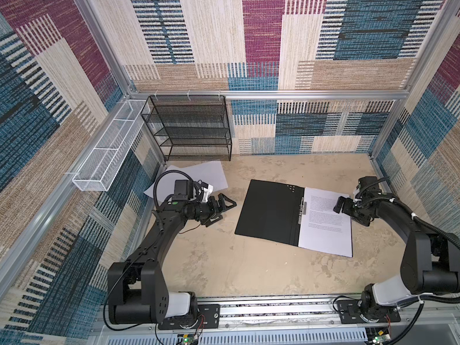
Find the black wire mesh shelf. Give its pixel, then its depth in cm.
(185, 131), 113.8 cm
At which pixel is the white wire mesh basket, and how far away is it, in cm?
(98, 173), 71.2 cm
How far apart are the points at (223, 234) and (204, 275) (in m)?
0.177
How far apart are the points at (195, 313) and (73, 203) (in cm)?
50.5
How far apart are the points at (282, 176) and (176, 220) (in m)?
0.672
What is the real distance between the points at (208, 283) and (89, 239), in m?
0.430
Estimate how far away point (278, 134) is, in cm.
117.0
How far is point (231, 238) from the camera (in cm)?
93.3
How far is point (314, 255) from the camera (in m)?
0.884
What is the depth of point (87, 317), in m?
0.721
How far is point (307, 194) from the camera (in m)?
1.074
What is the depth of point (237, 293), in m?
0.797
